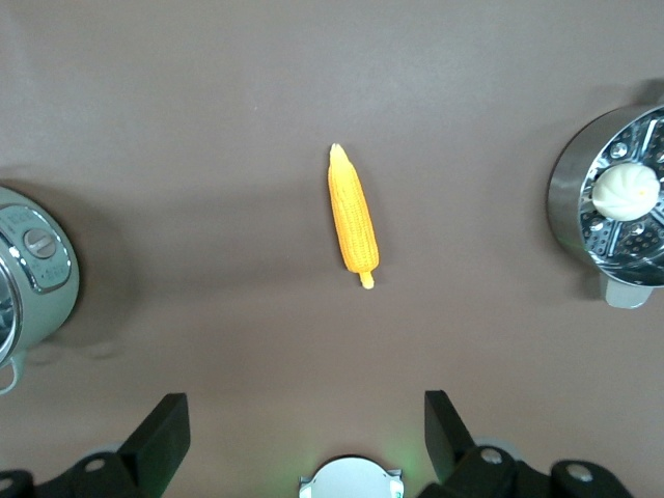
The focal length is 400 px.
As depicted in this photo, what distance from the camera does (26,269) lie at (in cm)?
48.3

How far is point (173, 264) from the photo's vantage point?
59.6 centimetres

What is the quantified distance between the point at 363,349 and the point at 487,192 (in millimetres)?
301

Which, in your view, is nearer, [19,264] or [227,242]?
[19,264]

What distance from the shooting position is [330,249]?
0.59 m

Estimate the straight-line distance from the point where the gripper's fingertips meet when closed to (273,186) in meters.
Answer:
0.43

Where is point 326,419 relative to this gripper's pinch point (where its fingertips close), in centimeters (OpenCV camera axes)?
(-0.3, 22.5, 51.0)

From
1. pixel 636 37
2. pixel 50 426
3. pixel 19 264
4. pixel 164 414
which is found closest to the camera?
pixel 164 414

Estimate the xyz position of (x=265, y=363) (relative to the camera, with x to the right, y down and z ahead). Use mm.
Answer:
(-111, 181, 643)

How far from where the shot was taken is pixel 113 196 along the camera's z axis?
1.854 ft

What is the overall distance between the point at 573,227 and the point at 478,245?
123 millimetres

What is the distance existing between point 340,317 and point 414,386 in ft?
0.57

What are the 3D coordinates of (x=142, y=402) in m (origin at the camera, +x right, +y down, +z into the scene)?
(-0.319, 0.252, 0.662)

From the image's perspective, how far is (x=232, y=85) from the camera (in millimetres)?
523

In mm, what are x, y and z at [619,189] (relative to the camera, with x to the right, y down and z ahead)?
(389, -84, 542)

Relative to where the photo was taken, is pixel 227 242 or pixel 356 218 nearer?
pixel 356 218

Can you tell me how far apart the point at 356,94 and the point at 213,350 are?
43.9 cm

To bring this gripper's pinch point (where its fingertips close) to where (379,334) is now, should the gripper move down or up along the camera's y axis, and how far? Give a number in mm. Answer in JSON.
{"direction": "down", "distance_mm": 72}

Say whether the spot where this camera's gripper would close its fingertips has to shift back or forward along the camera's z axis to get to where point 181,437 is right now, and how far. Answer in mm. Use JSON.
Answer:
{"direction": "back", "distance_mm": 21}

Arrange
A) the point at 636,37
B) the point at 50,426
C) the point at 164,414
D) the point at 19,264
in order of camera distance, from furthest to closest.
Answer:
the point at 50,426 → the point at 636,37 → the point at 19,264 → the point at 164,414

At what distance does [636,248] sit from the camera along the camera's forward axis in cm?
58.3

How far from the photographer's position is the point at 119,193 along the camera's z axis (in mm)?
564

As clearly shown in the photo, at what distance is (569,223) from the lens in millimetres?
538

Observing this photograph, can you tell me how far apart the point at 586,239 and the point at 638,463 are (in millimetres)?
443

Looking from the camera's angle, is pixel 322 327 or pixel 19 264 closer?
pixel 19 264

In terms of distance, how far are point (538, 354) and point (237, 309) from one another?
48.5 centimetres

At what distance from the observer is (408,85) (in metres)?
0.53
